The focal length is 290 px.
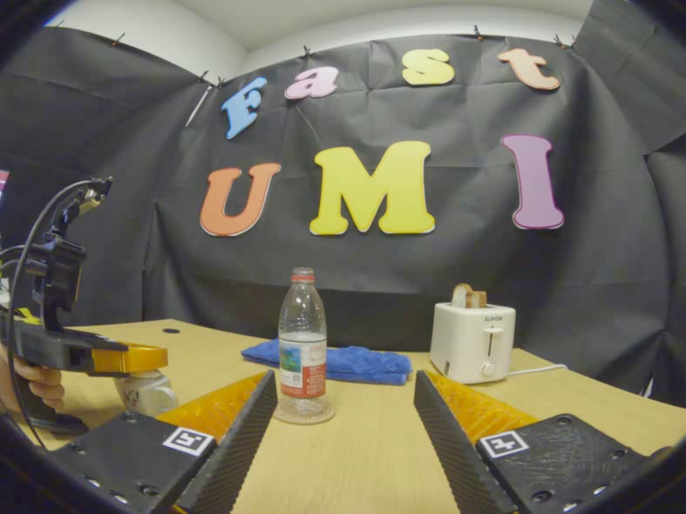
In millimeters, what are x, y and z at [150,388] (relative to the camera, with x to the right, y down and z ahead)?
(-205, 158, 214)

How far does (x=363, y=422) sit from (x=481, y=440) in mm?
308

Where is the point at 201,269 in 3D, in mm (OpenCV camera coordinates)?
(-515, 54, 932)

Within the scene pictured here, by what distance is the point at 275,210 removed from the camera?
2.921ft

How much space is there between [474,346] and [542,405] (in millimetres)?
182

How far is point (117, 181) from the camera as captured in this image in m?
0.869

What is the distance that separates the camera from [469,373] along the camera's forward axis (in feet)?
1.414

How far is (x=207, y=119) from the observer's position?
1195 mm

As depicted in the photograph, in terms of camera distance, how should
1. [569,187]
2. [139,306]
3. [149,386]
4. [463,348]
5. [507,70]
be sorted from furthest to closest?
[139,306] > [507,70] > [569,187] > [463,348] > [149,386]

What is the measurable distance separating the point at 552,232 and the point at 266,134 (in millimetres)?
1071

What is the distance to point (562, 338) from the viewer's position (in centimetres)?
54.4

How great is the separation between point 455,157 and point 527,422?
0.785 meters

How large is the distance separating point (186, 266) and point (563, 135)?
4.538 feet

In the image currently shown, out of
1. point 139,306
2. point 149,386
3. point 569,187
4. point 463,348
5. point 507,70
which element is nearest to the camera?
point 149,386

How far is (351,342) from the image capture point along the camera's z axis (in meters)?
0.765

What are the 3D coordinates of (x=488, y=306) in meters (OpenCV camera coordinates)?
(0.313, 0.122, 0.539)

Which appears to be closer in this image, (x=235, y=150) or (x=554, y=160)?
(x=554, y=160)

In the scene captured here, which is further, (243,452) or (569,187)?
(569,187)

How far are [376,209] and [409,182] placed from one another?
12.9 centimetres

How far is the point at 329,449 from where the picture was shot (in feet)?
0.794

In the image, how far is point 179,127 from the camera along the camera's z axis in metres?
1.207

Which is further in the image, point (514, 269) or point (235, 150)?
point (235, 150)

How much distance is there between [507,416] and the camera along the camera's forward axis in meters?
0.080
